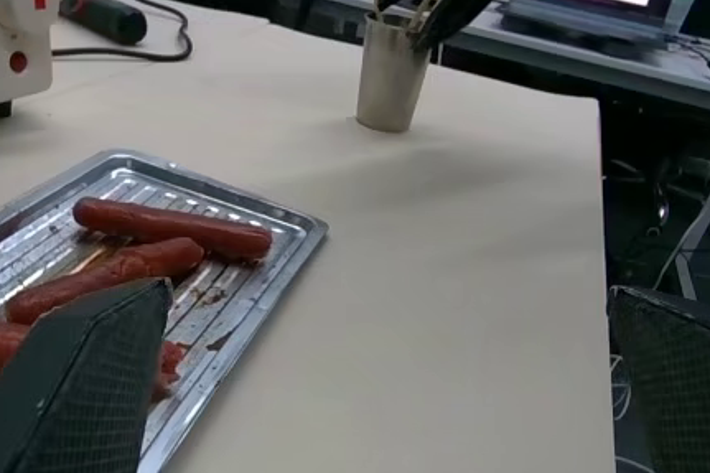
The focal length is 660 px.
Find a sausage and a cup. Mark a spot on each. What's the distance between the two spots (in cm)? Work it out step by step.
Sausage: pixel (226, 238), depth: about 31.2 cm
Cup: pixel (391, 68), depth: about 50.6 cm
Difference in the image plane: about 16.8 cm
Depth difference = 50.6 - 31.2 = 19.4 cm
Total distance = sqrt(difference in the image plane^2 + depth difference^2) = sqrt(16.8^2 + 19.4^2) = 25.7 cm
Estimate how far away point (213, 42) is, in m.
0.694
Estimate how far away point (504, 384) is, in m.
0.277
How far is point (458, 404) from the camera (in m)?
0.261
